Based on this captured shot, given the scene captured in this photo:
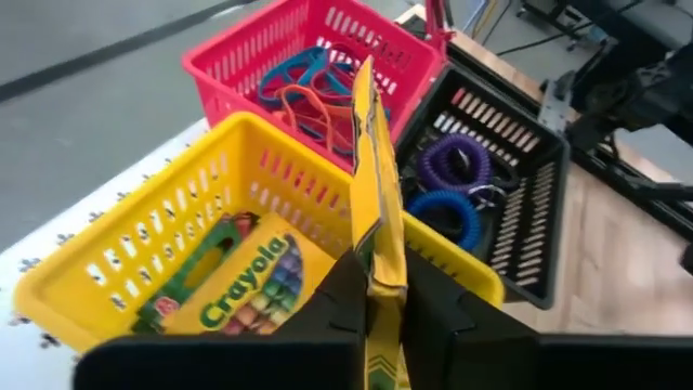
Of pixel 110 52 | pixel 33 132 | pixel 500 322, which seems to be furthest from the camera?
pixel 110 52

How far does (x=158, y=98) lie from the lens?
56.32 inches

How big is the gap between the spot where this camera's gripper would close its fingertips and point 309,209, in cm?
8.3

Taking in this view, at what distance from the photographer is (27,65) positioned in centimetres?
130.7

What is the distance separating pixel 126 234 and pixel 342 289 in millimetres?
97

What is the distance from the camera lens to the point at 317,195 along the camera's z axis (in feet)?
0.583

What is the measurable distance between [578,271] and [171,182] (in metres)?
0.512

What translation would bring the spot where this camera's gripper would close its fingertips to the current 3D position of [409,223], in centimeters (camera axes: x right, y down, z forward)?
(1.8, -0.8, 5.2)

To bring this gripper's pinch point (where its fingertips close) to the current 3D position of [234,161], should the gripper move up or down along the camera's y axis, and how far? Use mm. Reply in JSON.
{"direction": "up", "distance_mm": 37}

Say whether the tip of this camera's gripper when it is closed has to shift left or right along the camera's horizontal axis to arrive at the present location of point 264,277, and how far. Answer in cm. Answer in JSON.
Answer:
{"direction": "left", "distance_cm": 4.9}

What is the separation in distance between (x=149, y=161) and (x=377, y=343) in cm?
17.1

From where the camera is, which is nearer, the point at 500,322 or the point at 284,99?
the point at 500,322

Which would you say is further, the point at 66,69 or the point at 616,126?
the point at 66,69

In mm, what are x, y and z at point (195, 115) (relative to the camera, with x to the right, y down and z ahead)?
(-638, -345, 1447)

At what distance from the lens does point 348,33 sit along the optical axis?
272mm

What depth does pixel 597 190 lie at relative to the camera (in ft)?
1.929

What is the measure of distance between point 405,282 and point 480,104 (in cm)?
23.2

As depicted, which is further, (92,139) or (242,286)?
(92,139)

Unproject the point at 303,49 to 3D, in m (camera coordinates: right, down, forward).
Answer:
(-0.037, -0.121, 0.284)

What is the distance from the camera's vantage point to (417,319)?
76 mm

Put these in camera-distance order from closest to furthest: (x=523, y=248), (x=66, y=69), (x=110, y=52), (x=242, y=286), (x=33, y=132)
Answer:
1. (x=242, y=286)
2. (x=523, y=248)
3. (x=33, y=132)
4. (x=66, y=69)
5. (x=110, y=52)

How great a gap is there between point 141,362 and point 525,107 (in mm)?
712

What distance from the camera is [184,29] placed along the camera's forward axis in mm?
1689

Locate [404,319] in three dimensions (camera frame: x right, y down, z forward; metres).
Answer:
(0.013, 0.029, 0.084)

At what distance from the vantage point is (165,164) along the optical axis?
19.8cm

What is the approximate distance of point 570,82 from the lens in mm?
708

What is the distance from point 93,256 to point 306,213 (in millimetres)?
96
